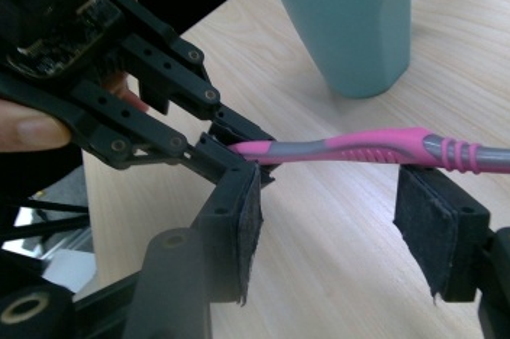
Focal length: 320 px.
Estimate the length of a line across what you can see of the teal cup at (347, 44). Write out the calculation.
True span ~ 7.9 cm
Endpoints: (304, 44), (410, 44)
Span in the image = 410 - 304 = 106 px
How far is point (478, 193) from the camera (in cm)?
18.3
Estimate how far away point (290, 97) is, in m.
0.288
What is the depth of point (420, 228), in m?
0.085
